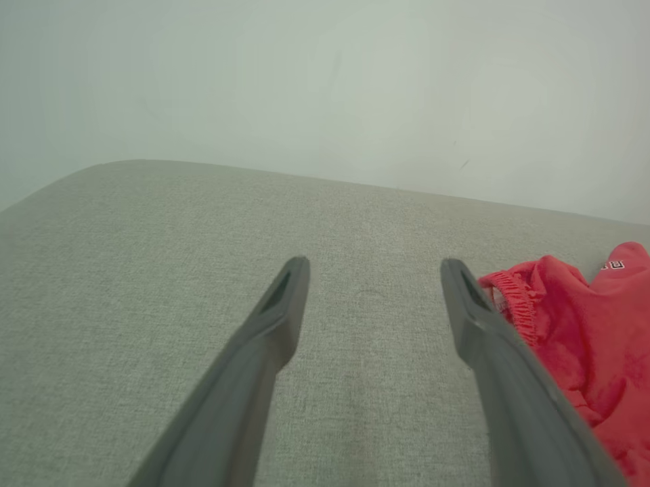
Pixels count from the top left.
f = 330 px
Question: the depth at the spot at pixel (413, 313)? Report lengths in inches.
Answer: 9.5

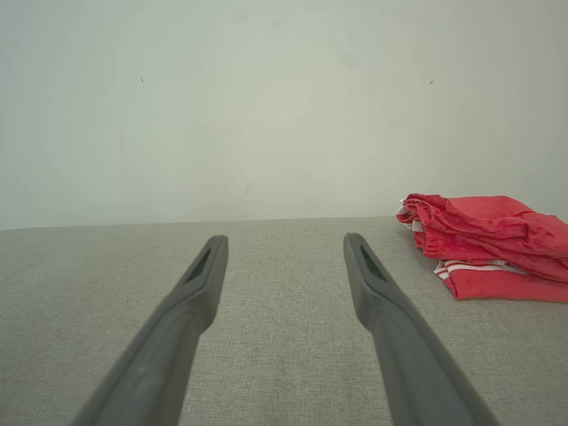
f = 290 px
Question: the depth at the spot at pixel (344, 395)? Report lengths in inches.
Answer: 7.8

